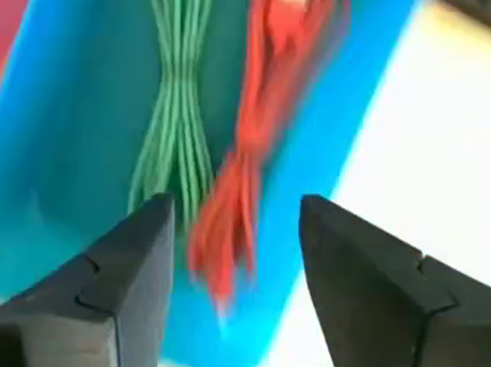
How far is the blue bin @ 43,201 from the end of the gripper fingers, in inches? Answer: I estimate 5.7 in.
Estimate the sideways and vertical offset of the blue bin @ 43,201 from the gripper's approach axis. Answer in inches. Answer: Move 3.3 in to the left and 2.2 in down.
